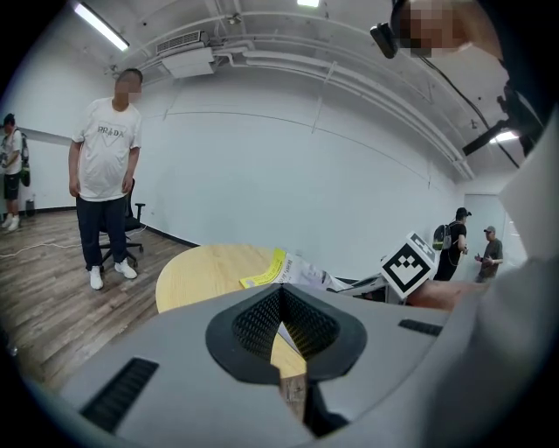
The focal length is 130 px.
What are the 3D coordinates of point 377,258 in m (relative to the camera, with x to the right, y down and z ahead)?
(1.633, 0.628, 1.880)

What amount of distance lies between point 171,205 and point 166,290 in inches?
83.51

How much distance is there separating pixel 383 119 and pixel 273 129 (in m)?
1.903

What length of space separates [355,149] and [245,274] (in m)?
2.099

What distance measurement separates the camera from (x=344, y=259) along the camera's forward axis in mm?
1866

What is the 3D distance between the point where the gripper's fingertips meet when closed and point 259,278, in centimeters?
28.0

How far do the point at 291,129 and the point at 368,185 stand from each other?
1.357m

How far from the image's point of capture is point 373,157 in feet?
5.384

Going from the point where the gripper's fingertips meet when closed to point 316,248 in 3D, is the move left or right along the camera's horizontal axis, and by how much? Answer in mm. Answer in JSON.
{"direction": "right", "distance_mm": 512}

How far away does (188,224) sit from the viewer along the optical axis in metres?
1.771

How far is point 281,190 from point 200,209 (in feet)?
3.926

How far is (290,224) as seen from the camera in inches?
69.89

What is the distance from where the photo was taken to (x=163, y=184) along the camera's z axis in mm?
1679

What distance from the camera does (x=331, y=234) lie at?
5.899 feet

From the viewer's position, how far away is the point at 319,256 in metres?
1.854

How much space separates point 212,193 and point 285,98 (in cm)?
175.9

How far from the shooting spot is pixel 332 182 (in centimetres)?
169.5

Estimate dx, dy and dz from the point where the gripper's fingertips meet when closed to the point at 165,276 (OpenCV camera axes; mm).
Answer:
(-302, 90, 151)

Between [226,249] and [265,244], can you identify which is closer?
[226,249]

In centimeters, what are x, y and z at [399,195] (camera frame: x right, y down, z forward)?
(196.3, -42.0, 172.0)

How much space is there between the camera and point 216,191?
1708mm

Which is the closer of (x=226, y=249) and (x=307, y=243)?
(x=226, y=249)

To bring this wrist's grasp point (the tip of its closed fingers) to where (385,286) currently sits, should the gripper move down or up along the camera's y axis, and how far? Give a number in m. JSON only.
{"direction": "down", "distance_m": 0.045}

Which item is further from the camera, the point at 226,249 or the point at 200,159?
the point at 200,159

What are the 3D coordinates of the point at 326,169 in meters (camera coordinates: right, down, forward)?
(0.623, -0.702, 1.671)
